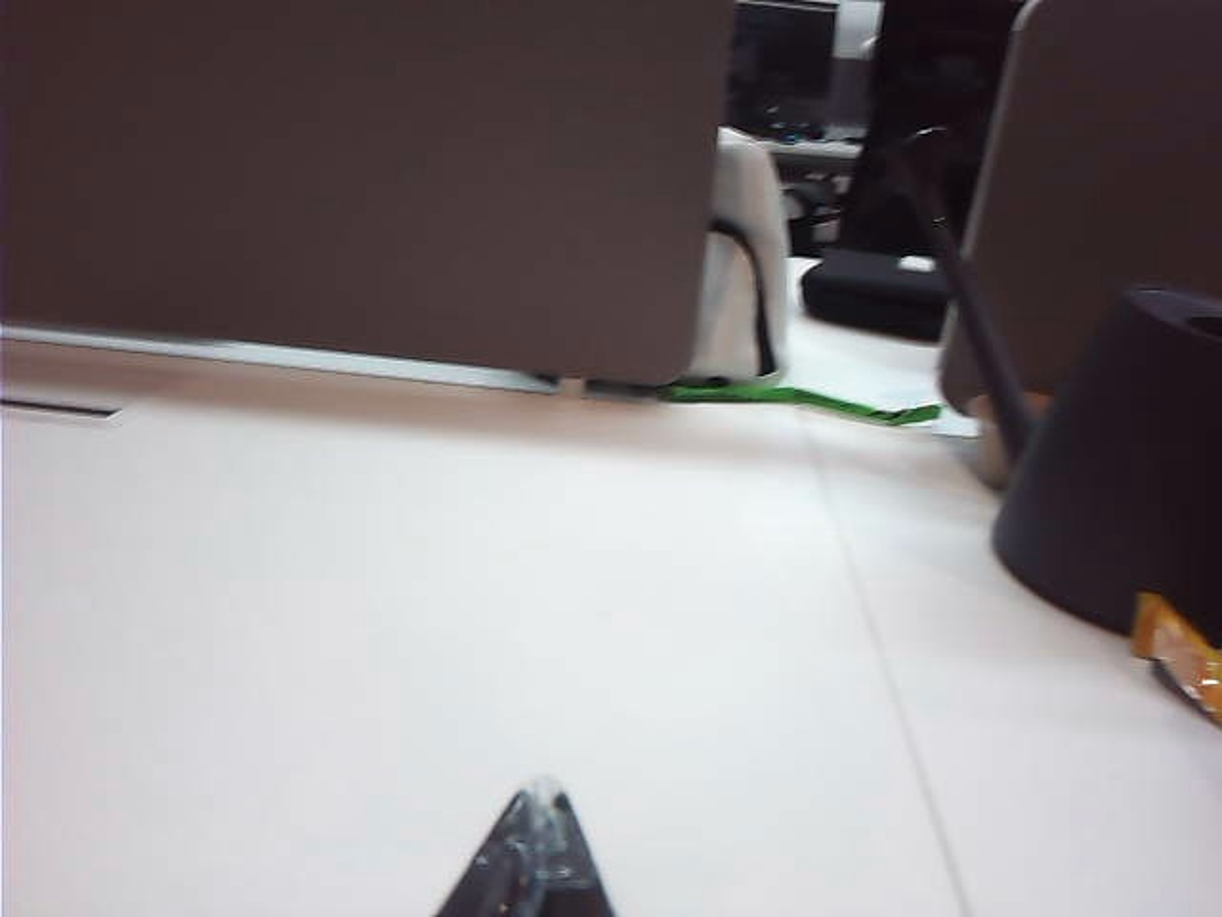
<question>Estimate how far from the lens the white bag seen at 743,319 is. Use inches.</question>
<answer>30.1 inches</answer>
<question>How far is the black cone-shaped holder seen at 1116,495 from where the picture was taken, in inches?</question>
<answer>18.9 inches</answer>
